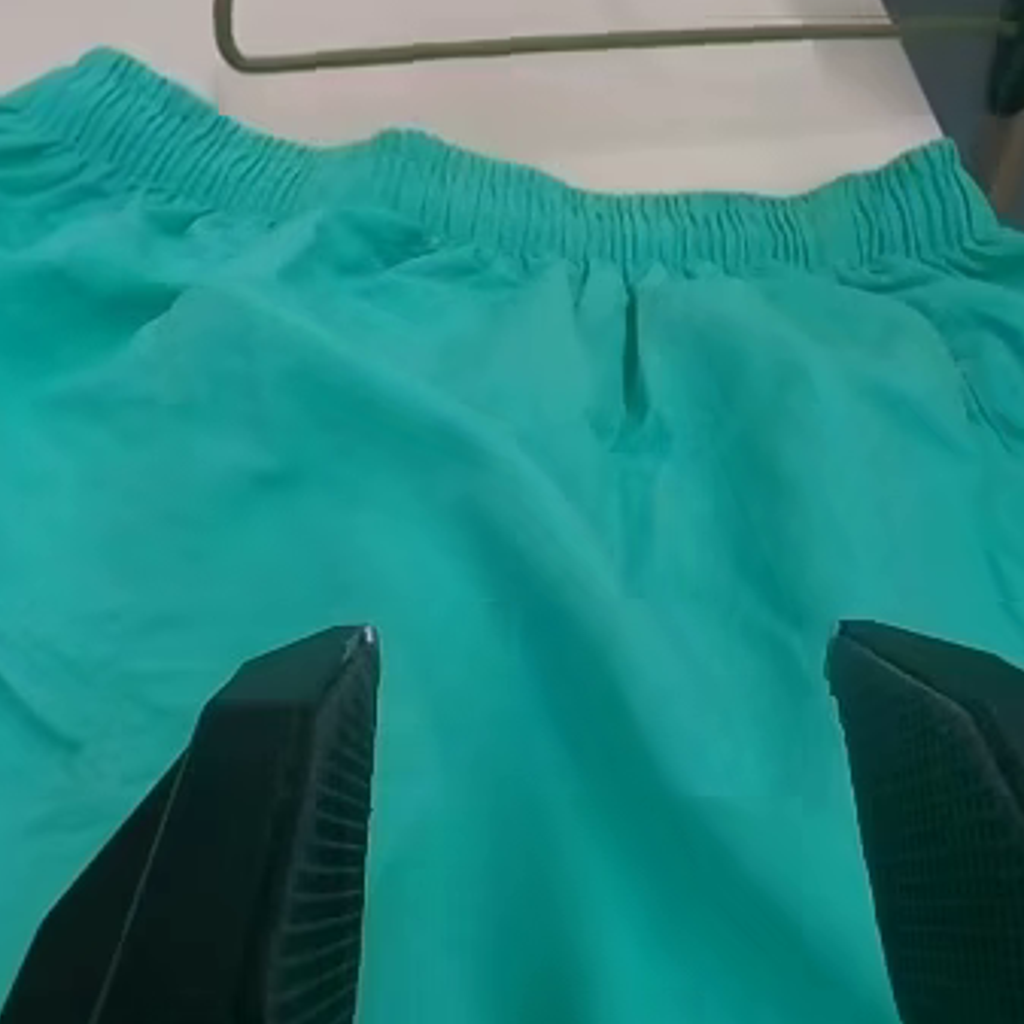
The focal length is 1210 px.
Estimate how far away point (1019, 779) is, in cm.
7.2
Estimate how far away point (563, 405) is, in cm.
23.1
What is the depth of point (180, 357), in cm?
23.4
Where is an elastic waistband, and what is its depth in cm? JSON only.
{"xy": [107, 104], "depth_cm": 28.9}
